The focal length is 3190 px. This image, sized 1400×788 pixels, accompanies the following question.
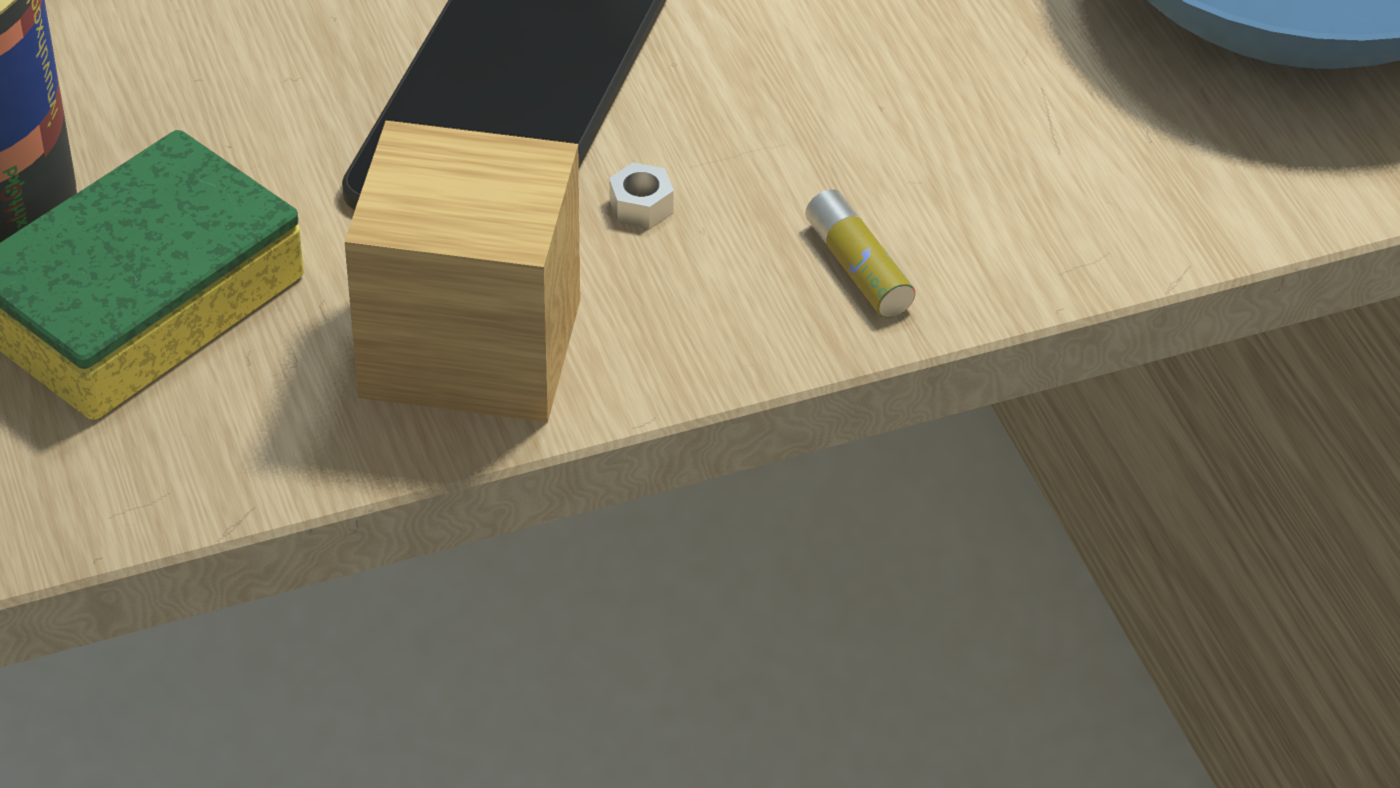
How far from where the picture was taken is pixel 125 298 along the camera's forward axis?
99.1cm

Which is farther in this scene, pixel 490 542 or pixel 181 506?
pixel 490 542

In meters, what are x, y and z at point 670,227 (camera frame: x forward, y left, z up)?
(1.060, 0.010, 0.055)

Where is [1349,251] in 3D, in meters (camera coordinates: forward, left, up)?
(1.059, -0.216, 0.047)

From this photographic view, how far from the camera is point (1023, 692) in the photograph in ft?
6.24

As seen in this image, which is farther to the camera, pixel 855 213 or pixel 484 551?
pixel 484 551

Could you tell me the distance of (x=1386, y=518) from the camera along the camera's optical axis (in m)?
1.56

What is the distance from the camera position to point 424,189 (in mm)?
971

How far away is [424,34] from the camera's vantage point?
1125 millimetres

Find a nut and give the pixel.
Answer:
(641, 184)

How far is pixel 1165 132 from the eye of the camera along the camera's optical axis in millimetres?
1097

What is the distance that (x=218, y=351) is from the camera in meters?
1.02

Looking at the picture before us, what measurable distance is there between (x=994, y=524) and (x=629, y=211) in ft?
3.18

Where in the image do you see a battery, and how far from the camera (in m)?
(860, 253), 1.034 m

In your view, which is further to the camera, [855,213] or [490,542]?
[490,542]

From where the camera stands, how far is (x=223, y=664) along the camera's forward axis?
1906 mm

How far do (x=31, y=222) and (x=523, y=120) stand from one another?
0.17 metres

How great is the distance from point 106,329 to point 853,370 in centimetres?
23.5

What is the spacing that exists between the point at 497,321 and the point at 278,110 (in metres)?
0.17
